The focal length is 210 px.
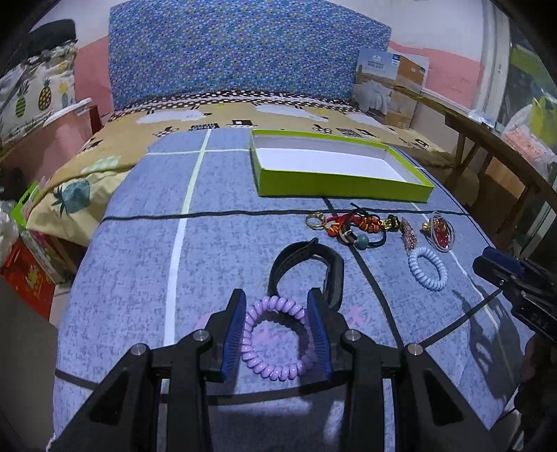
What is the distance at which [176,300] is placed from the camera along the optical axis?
0.134m

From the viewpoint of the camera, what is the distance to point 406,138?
3.053 feet

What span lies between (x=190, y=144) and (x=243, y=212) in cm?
21.8

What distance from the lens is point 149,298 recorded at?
0.427ft

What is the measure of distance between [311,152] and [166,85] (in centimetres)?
123.1

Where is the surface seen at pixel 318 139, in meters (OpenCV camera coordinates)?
(0.075, -0.175, 0.340)

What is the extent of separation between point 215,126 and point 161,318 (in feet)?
2.188

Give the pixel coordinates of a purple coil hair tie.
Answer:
(275, 337)

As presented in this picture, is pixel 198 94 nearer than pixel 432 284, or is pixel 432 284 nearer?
pixel 432 284

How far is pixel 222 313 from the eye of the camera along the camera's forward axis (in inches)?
3.64

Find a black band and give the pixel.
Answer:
(306, 268)

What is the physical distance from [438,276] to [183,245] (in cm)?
25.5

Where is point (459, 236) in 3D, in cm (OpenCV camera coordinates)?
(27.6, -0.3, 23.4)

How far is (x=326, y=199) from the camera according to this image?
0.800ft

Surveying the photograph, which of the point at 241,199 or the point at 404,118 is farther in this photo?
the point at 404,118

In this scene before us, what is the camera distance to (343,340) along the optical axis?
0.072 m

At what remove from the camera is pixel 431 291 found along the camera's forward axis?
164 mm

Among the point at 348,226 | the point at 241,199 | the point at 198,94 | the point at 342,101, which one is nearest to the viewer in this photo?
the point at 348,226

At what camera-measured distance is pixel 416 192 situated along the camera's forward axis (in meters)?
0.265
